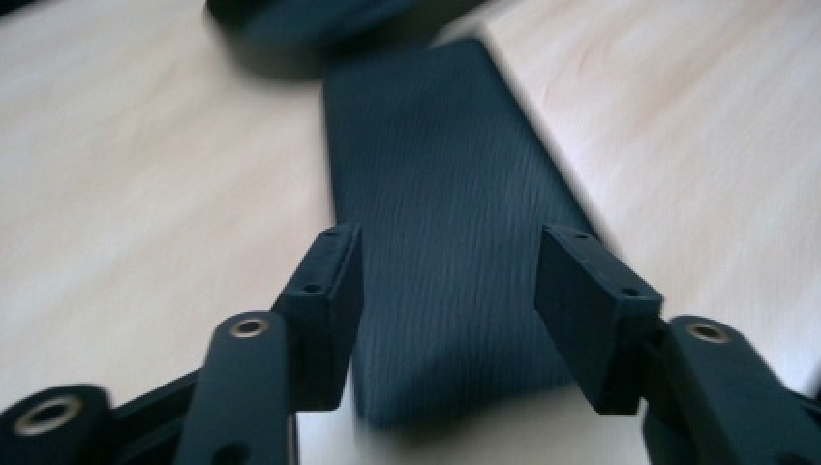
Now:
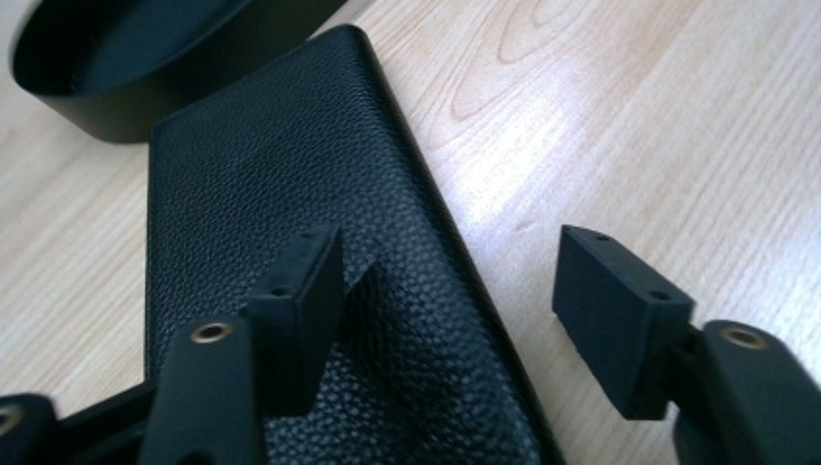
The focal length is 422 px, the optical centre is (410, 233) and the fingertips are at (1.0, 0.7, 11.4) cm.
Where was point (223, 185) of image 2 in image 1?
[378, 124]
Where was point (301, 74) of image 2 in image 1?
[442, 61]
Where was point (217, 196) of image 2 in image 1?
[374, 131]
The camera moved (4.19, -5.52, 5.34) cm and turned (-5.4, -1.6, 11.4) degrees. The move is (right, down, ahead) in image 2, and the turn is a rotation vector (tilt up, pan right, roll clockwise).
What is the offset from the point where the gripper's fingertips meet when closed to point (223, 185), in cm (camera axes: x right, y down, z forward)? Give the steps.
Match in image 1: (378, 124)
Lens distortion: small
Without the rotation = (378, 124) rotated by (5.4, 1.6, -11.4) degrees = (364, 89)
Parallax in x = 364 - 223 = 141 px
Pixels from centre = 364 - 410 = -46 px
Depth = (focal length * move right - pixels from centre * move ahead) / parallax = (422 * 4.19 - (-46) * 5.34) / 141 = (1768.18 - (-245.64)) / 141 = 2013.82 / 141 = 14.3 cm
Right of the camera = (x - centre x) * depth / focal length = (223 - 410) * 14.3 / 422 = -6.3 cm
Down from the camera = (y - centre y) * depth / focal length = (185 - 233) * 14.3 / 422 = -1.6 cm
Offset = (right, down, depth) - fingertips = (-6.3, -1.6, 14.3) - (1.0, 0.7, 11.4) = (-7.3, -2.3, 2.9) cm
Would the fingertips close on that exact spot? no
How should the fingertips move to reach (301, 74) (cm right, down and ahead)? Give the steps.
Match in image 1: (442, 61)
Lens distortion: small
Without the rotation = (442, 61) rotated by (5.4, 1.6, -11.4) degrees = (415, 8)
Parallax in x = 415 - 301 = 114 px
Pixels from centre = 415 - 410 = 5 px
Depth = (focal length * move right - pixels from centre * move ahead) / parallax = (422 * 4.19 - 5 * 5.34) / 114 = (1768.18 - 26.7) / 114 = 1741.48 / 114 = 15.3 cm
Right of the camera = (x - centre x) * depth / focal length = (301 - 410) * 15.3 / 422 = -4.0 cm
Down from the camera = (y - centre y) * depth / focal length = (74 - 233) * 15.3 / 422 = -5.8 cm
Offset = (right, down, depth) - fingertips = (-4.0, -5.8, 15.3) - (1.0, 0.7, 11.4) = (-5.0, -6.5, 3.9) cm
Would the fingertips close on that exact spot? no
